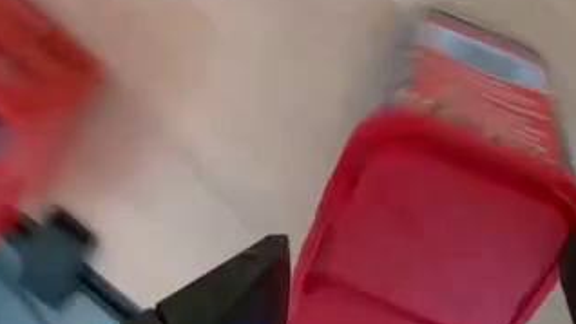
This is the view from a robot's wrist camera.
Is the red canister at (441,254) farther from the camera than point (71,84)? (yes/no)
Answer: No
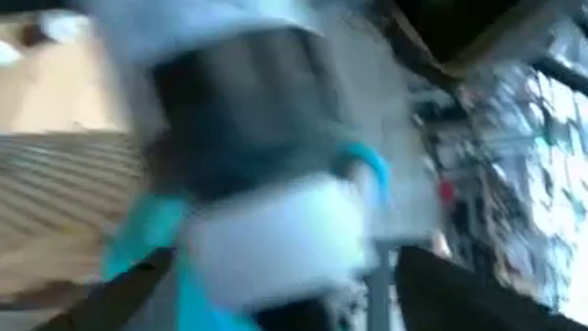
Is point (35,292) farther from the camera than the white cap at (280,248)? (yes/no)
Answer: Yes
